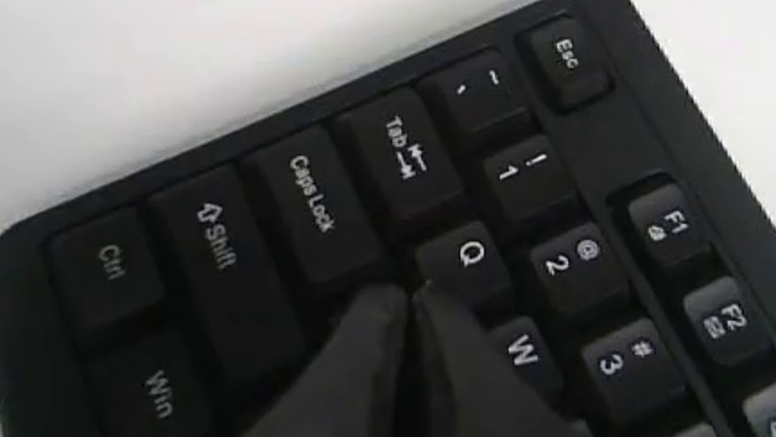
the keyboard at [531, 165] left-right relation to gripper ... Right.
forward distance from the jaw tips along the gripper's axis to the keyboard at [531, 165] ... 0.053 m.
